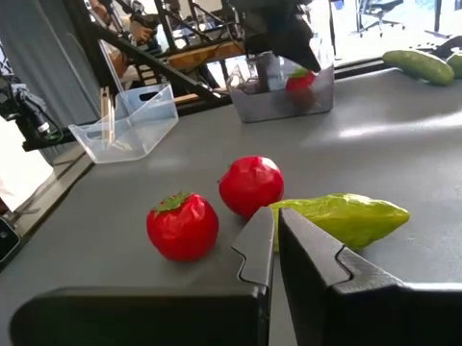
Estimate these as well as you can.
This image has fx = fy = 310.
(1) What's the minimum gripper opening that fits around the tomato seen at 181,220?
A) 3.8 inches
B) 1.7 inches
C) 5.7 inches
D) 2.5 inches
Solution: D
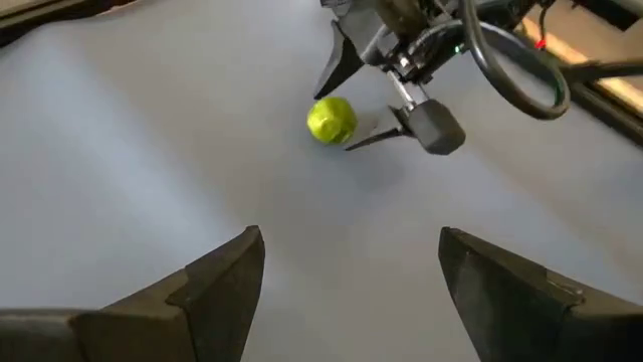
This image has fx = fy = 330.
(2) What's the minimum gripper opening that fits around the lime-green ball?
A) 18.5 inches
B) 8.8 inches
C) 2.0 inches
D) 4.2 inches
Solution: C
